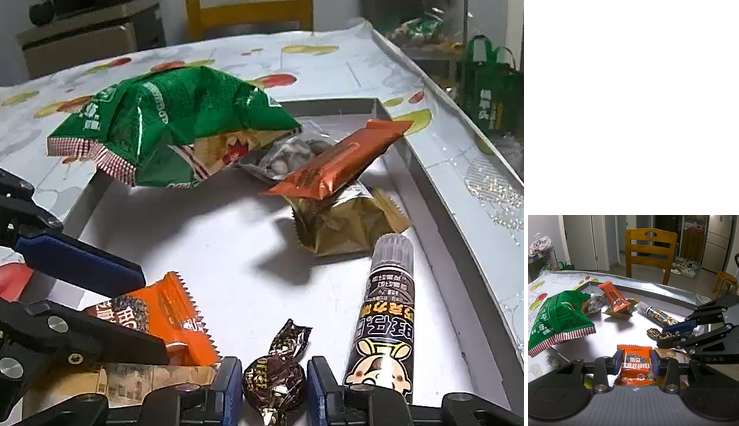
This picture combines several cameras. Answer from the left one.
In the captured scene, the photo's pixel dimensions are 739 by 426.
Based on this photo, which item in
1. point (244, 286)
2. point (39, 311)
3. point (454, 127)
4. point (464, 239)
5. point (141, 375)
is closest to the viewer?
point (39, 311)

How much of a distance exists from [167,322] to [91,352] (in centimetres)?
4.7

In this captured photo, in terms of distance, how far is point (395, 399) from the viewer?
8.8 cm

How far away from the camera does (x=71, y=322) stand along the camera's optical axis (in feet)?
0.428

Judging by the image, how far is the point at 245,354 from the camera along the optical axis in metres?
0.182

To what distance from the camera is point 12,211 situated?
158 millimetres

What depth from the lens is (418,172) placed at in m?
0.232

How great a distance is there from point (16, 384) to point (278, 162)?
0.201 metres

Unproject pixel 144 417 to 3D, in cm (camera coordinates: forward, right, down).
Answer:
(7.8, -2.3, 3.9)

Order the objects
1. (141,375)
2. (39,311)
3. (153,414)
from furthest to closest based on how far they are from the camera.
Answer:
(141,375), (39,311), (153,414)

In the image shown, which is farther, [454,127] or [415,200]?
[454,127]

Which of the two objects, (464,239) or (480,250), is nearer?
(464,239)

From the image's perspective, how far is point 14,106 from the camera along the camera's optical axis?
0.664 meters

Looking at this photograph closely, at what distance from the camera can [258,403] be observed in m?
0.133

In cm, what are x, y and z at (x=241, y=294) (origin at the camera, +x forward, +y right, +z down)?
(21.5, -1.0, 3.9)

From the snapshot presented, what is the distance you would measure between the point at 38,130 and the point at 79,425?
0.525m

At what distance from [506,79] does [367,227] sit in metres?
1.562

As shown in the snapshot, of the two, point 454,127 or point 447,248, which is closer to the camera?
point 447,248

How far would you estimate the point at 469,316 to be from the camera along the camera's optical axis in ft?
0.517

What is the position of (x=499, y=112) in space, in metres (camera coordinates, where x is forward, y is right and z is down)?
(1.480, 0.881, -0.397)

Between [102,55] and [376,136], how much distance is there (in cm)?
123.0

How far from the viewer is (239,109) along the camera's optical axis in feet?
0.853

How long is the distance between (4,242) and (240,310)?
111 mm
